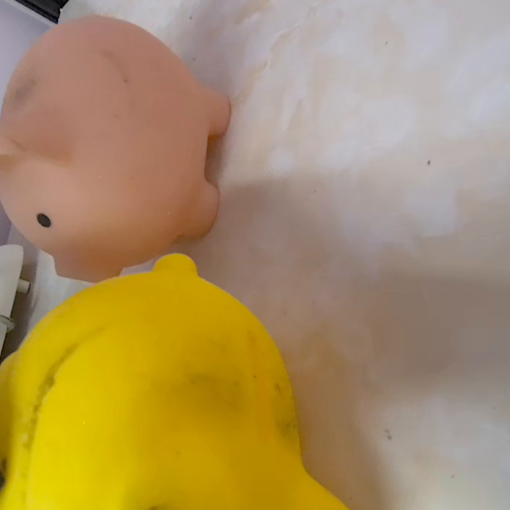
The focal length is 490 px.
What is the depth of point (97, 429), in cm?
12.6
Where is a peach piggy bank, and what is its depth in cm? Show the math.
Location: (113, 134)
Edges: (32, 243), (183, 64)
Size in the image = √((183 - 32)² + (243 - 64)²) = 234 px
Physical size ≈ 10.8 cm
Distance = focal length × physical size / size in the image = 490 × 10.8 / 234 = 22.6 cm
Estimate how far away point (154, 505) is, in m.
0.118
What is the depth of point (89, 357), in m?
0.135
